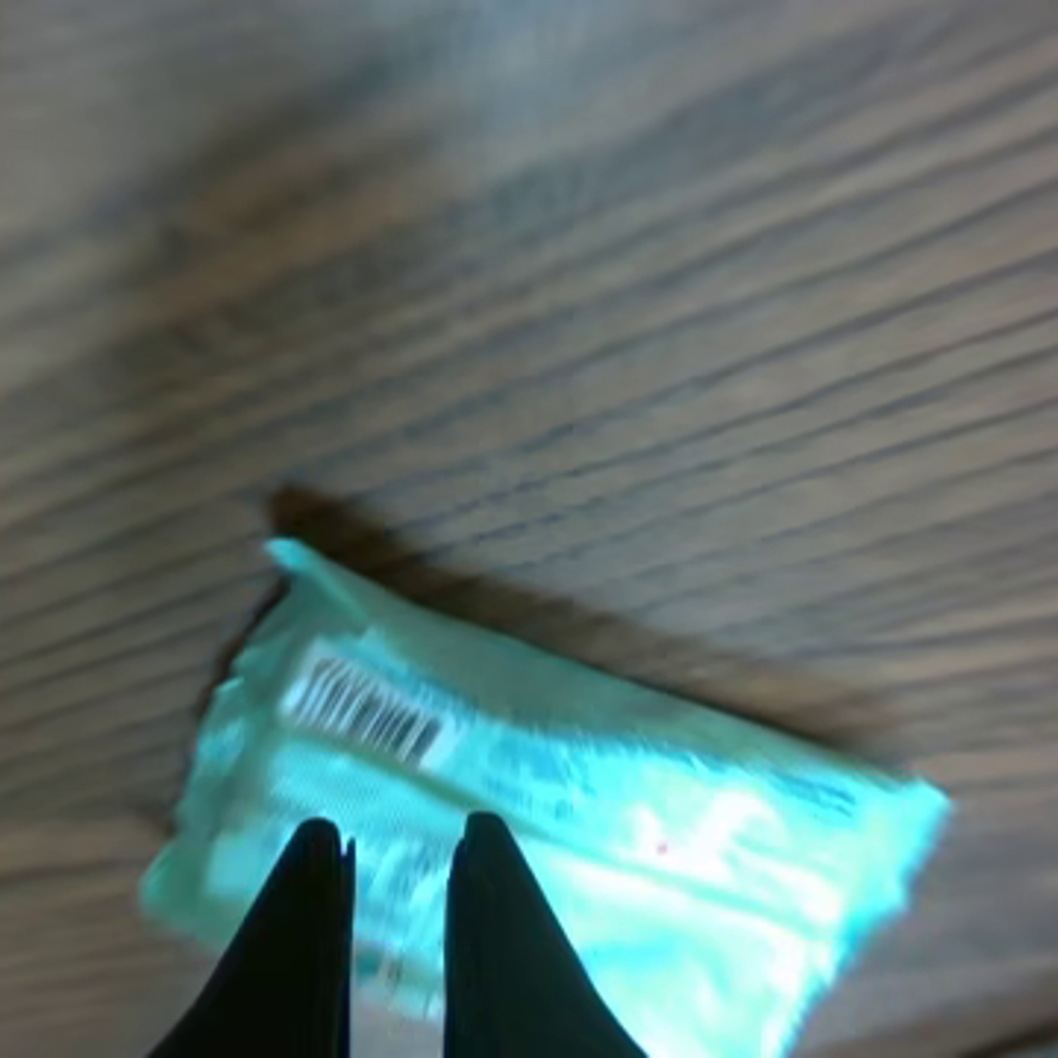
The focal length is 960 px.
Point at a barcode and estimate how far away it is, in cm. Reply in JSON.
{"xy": [342, 703], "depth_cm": 15.9}
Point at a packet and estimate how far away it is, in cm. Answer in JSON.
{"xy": [727, 847], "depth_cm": 16.5}
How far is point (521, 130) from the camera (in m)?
0.15
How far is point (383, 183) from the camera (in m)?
0.15
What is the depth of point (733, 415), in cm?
16.3
